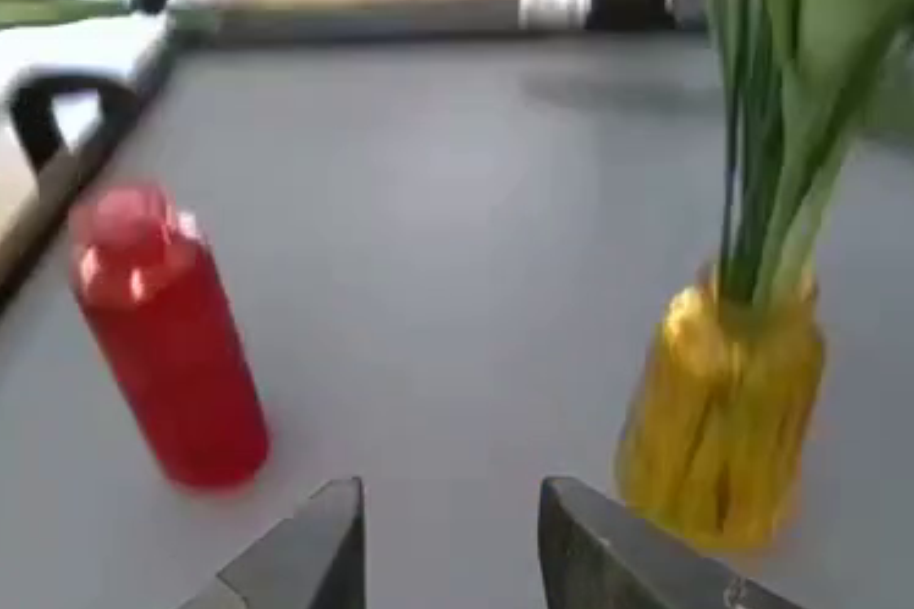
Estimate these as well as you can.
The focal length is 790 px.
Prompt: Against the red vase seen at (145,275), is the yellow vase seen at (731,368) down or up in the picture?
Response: down

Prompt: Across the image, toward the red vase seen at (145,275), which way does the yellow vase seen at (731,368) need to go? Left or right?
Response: left

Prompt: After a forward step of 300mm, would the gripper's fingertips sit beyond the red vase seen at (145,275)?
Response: Yes.

